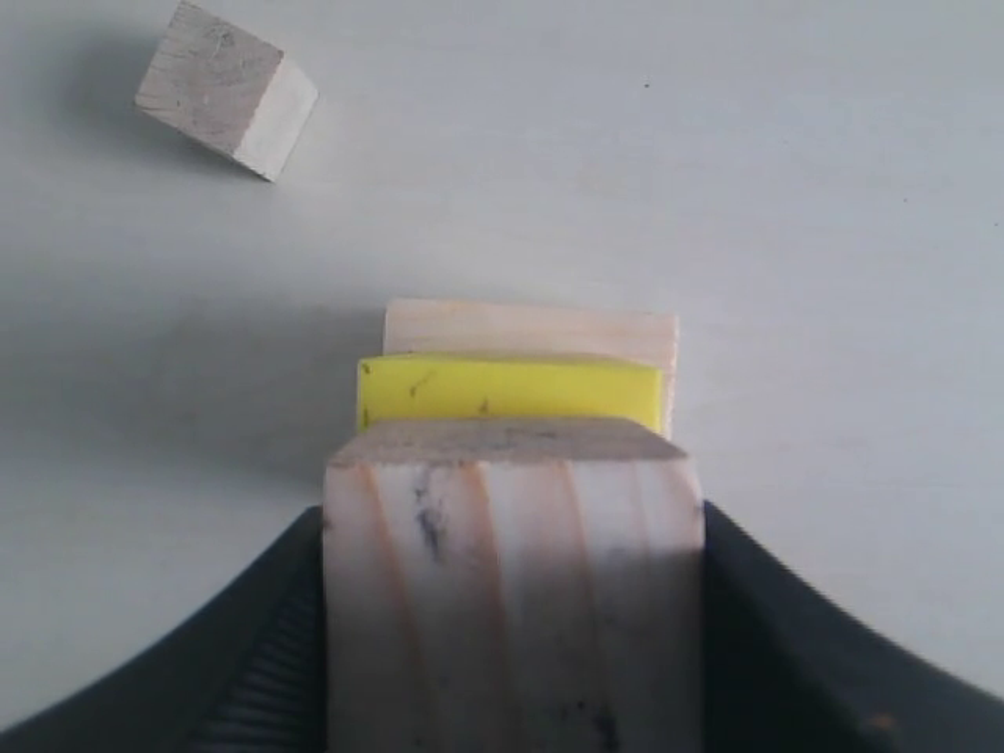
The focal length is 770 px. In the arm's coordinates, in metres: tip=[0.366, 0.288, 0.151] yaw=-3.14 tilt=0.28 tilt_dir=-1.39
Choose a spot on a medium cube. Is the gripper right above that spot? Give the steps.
Medium cube: pixel (513, 596)
Spot straight below the gripper: (509, 564)
Gap right in the image ≈ 0.001 m
Gap up in the image ≈ 0.004 m
Image right, in the arm's axes = (cos(yaw), sin(yaw)) = (cos(-3.14), sin(-3.14)) = (-1.000, -0.002)
Image up, in the arm's axes = (-sin(yaw), cos(yaw)) = (0.002, -1.000)
Move = gap right * image right + gap up * image up = 0.001 * (-1.000, -0.002) + 0.004 * (0.002, -1.000) = (-0.001, -0.004) m
Target = tip + move = (0.366, 0.288) + (-0.001, -0.004) = (0.365, 0.284) m
Distance to move = sqrt((-0.001)^2 + (-0.004)^2) = 0.004 m
Lined up (within 0.02 m)? 0.004 < 0.02, so yes
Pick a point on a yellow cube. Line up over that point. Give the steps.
Yellow cube: pixel (505, 394)
Spot straight below the gripper: (509, 564)
Gap right in the image ≈ -0.002 m
Gap up in the image ≈ 0.022 m
Image right, in the arm's axes = (cos(yaw), sin(yaw)) = (cos(-3.14), sin(-3.14)) = (-1.000, -0.002)
Image up, in the arm's axes = (-sin(yaw), cos(yaw)) = (0.002, -1.000)
Move = gap right * image right + gap up * image up = -0.002 * (-1.000, -0.002) + 0.022 * (0.002, -1.000) = (0.002, -0.022) m
Target = tip + move = (0.366, 0.288) + (0.002, -0.022) = (0.368, 0.266) m
Distance to move = sqrt(0.002^2 + (-0.022)^2) = 0.022 m
Lined up before moving (within 0.02 m)? 0.022 >= 0.02, so no
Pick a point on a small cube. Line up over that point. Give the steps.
Small cube: pixel (228, 88)
Spot straight below the gripper: (509, 564)
Gap right in the image ≈ -0.095 m
Gap up in the image ≈ 0.102 m
Image right, in the arm's axes = (cos(yaw), sin(yaw)) = (cos(-3.14), sin(-3.14)) = (-1.000, -0.002)
Image up, in the arm's axes = (-sin(yaw), cos(yaw)) = (0.002, -1.000)
Move = gap right * image right + gap up * image up = -0.095 * (-1.000, -0.002) + 0.102 * (0.002, -1.000) = (0.095, -0.102) m
Target = tip + move = (0.366, 0.288) + (0.095, -0.102) = (0.461, 0.186) m
Distance to move = sqrt(0.095^2 + (-0.102)^2) = 0.139 m
Lined up before moving (within 0.02 m)? 0.139 >= 0.02, so no
